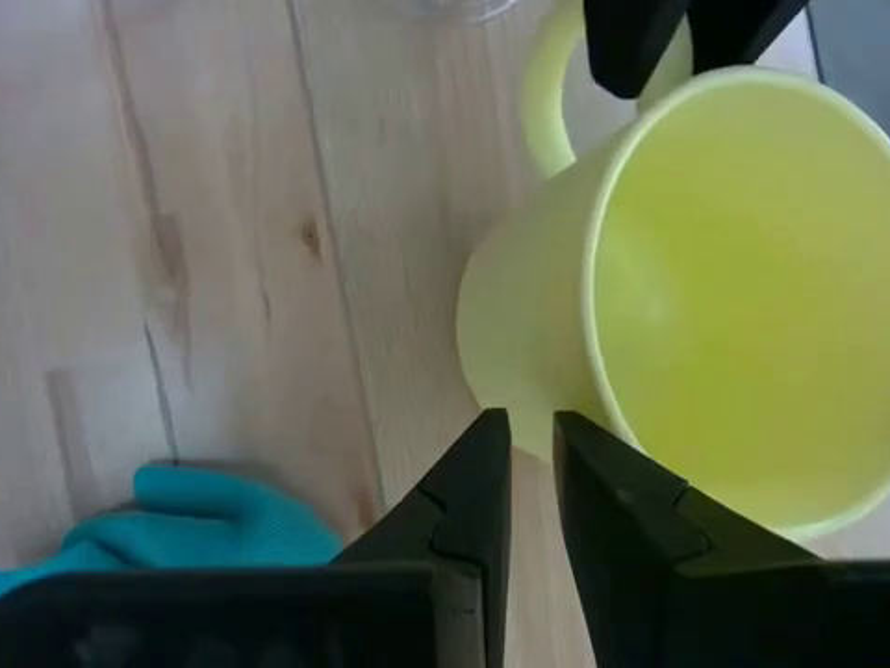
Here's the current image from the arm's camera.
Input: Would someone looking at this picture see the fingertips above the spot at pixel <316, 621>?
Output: Yes.
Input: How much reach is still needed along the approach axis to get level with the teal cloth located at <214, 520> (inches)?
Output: 4.5 inches or so.
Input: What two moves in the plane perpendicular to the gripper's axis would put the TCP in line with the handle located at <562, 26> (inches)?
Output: To line the gripper up with the handle located at <562, 26> in its own frame, it should move 0.2 inches to the right and 2.8 inches up.
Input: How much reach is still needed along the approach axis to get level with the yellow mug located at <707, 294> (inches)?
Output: 2.3 inches or so.
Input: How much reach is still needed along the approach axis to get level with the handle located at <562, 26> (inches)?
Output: 1.8 inches or so.
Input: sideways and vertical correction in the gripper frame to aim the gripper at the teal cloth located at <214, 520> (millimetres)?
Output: Shift 127 millimetres to the left and 109 millimetres down.
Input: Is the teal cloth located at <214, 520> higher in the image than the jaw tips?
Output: No.
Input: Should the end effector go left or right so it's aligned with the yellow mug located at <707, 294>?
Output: Right, judging by the image.
